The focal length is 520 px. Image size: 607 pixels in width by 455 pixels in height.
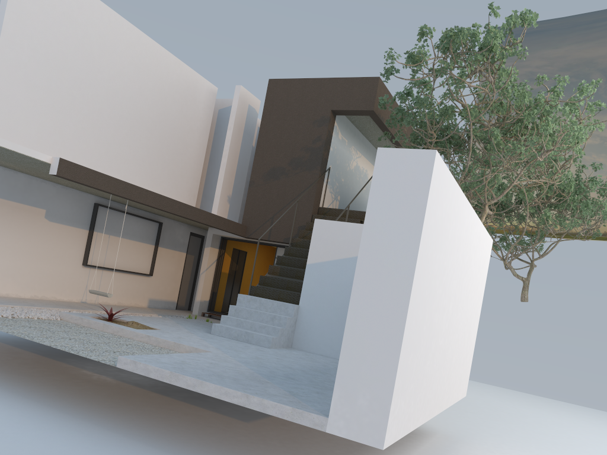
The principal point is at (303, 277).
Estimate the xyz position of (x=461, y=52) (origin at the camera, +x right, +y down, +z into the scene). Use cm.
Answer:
(233, -331, 772)

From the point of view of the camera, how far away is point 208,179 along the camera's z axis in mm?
14133

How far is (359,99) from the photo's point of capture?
36.8ft

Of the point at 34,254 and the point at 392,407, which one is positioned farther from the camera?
the point at 34,254

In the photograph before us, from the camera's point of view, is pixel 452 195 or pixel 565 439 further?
pixel 565 439

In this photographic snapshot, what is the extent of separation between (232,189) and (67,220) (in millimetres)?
4380

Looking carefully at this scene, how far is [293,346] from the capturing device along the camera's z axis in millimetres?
8888

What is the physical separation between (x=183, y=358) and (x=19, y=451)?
190 centimetres

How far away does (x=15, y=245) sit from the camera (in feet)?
30.2

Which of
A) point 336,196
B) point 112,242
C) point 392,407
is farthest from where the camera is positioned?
point 336,196

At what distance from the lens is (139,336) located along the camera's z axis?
7269mm

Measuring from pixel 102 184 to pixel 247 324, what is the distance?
3.21m

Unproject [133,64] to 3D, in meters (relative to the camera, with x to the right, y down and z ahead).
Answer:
(-3.55, -4.44, 10.93)

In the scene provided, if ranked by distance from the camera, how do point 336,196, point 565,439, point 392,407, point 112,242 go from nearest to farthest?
point 392,407 < point 565,439 < point 112,242 < point 336,196

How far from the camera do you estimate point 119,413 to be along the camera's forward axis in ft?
19.4

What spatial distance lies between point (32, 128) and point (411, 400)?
26.8 ft

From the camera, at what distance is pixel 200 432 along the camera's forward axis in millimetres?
5734

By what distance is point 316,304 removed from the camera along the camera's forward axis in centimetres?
879

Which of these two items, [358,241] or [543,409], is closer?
[358,241]

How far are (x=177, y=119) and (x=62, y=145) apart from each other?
10.7ft

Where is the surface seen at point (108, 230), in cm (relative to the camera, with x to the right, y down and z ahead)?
(-409, -97, 1099)

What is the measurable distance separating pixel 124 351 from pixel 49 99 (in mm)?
5655

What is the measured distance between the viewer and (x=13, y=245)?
918cm
